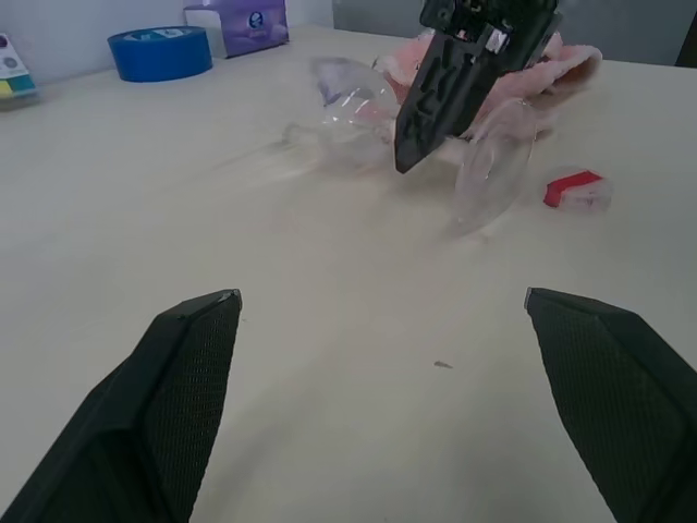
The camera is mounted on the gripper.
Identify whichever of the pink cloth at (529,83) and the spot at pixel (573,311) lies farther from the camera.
pink cloth at (529,83)
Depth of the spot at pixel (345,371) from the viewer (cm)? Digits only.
15.5
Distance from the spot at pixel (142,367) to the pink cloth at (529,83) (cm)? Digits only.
34.9
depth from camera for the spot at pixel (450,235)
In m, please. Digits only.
0.219
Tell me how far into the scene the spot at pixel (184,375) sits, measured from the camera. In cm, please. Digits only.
7.0
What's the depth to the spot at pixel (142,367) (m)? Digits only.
0.066
